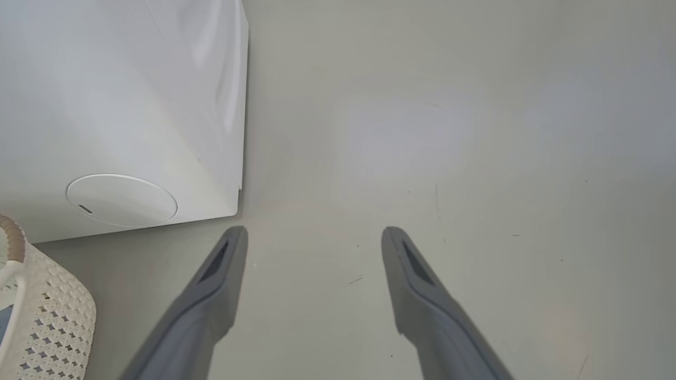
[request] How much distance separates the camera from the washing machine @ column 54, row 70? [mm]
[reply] 196 mm.
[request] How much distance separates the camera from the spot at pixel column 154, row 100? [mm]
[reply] 227 mm.
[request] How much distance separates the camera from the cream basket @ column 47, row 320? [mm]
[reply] 264 mm.
